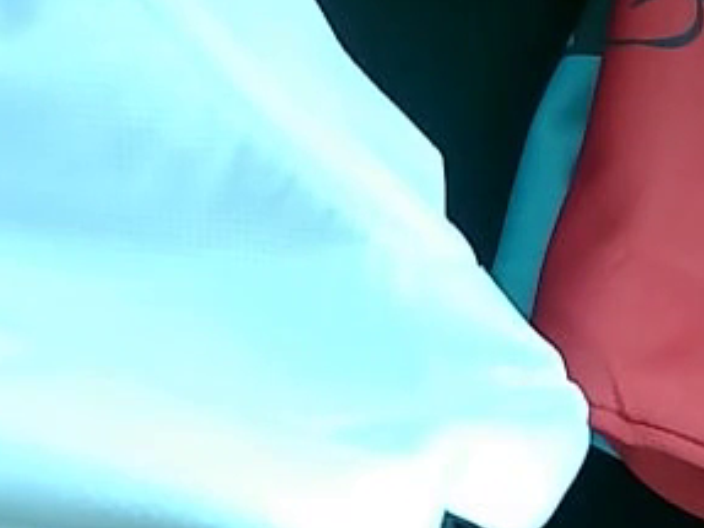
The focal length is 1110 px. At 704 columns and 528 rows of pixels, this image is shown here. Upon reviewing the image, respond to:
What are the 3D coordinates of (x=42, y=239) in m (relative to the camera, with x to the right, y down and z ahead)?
(-0.047, -0.003, 0.176)

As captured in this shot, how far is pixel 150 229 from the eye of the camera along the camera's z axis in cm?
17.5

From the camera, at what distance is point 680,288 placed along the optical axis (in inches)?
9.14

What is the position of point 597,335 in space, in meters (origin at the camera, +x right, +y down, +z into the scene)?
(0.050, 0.014, 0.224)

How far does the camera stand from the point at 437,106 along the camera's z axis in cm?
27.7

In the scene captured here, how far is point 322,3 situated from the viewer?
0.278 m

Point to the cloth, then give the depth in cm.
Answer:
(104,246), 17.5 cm

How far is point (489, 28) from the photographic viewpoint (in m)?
0.284

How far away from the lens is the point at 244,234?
6.78 inches

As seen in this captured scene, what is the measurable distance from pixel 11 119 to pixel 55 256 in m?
0.022

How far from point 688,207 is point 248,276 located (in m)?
0.114

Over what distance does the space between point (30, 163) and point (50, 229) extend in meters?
0.011

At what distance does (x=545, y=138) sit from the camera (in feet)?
0.869

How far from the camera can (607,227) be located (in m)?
0.235
